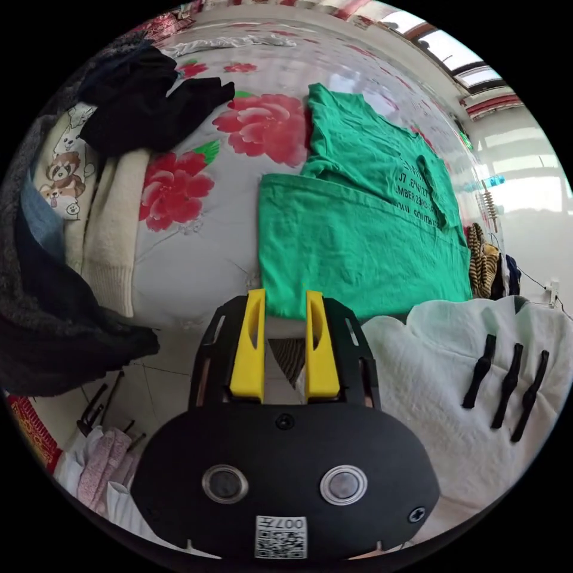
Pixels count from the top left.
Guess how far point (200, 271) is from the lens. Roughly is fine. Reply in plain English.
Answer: Approximately 19 centimetres.
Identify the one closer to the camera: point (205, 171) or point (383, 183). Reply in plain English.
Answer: Point (205, 171), I think.
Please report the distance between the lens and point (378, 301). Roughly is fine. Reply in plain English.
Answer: It's 24 centimetres away.
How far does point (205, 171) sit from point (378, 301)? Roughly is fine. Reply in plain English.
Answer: roughly 32 centimetres
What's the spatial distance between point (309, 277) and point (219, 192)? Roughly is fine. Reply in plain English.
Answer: Somewhere around 16 centimetres.
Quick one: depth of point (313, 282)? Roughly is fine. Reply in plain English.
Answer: Somewhere near 21 centimetres.
